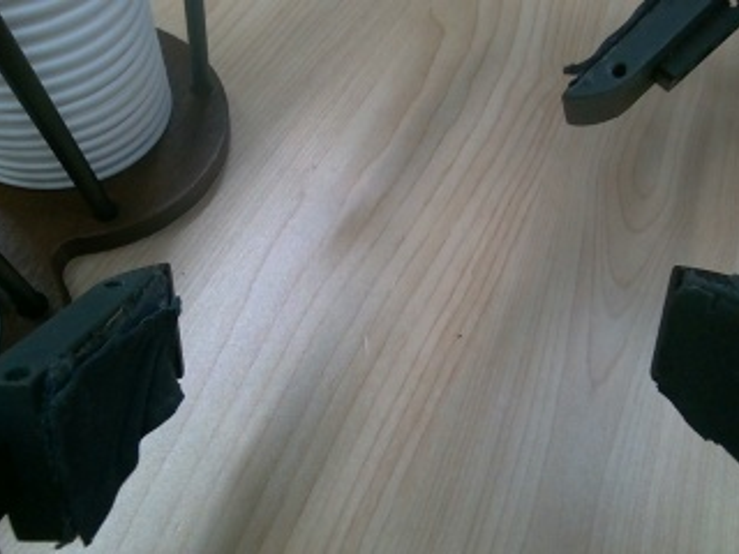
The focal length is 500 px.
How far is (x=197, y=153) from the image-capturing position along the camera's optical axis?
0.603 feet

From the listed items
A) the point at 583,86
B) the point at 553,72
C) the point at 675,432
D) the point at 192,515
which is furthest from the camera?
the point at 553,72

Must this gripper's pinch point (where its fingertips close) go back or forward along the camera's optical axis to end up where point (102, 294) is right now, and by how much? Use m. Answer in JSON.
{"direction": "back", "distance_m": 0.035}

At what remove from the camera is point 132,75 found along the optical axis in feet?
0.51

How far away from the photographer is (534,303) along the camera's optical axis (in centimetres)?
19.2

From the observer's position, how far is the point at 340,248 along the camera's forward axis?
18.9 centimetres

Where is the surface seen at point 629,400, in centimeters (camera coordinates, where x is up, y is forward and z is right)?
(-4.4, 18.0, 9.3)

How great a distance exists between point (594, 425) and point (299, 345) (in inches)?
4.16

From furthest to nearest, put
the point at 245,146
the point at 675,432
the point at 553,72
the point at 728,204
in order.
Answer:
the point at 553,72, the point at 728,204, the point at 245,146, the point at 675,432

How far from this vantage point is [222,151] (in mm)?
189

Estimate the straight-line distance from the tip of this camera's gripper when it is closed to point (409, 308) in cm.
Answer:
7.1

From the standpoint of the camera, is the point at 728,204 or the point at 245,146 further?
the point at 728,204

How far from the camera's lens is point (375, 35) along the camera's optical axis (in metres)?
0.24

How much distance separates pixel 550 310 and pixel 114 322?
160 millimetres

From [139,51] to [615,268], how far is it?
0.627 ft

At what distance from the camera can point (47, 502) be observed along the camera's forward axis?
6.0 cm

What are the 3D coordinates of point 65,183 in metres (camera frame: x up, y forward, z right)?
(0.031, 0.165, -0.101)

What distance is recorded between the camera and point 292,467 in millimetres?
152

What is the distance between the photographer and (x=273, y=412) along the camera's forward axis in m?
0.16

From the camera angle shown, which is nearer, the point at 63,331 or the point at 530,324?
the point at 63,331

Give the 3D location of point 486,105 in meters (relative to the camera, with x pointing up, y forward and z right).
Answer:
(0.081, 0.235, 0.055)

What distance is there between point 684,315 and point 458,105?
17.6cm

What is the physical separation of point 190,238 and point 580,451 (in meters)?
0.15

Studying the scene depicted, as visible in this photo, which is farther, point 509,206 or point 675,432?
point 509,206

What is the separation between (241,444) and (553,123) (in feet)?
0.64

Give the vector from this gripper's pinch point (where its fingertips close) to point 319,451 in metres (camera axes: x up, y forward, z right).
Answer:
(-0.052, 0.043, -0.024)

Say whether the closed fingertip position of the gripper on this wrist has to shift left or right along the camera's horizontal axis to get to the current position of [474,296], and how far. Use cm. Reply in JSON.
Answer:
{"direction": "right", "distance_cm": 3.1}
